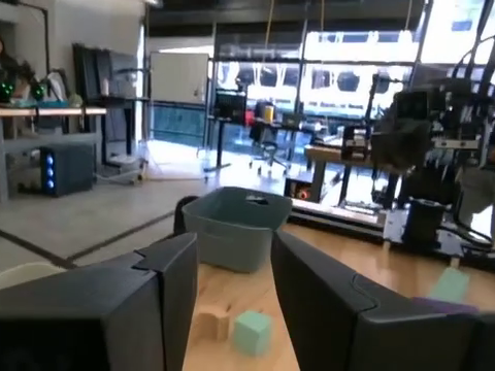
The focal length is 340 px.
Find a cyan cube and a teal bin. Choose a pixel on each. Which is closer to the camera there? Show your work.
Cyan cube: pixel (253, 328), depth ≈ 33.7 cm
Teal bin: pixel (230, 236), depth ≈ 47.7 cm
Depths: 33.7 < 47.7
Closer to the camera: cyan cube
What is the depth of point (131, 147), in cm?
454.7
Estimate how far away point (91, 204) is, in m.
3.134
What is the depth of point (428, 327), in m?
0.041
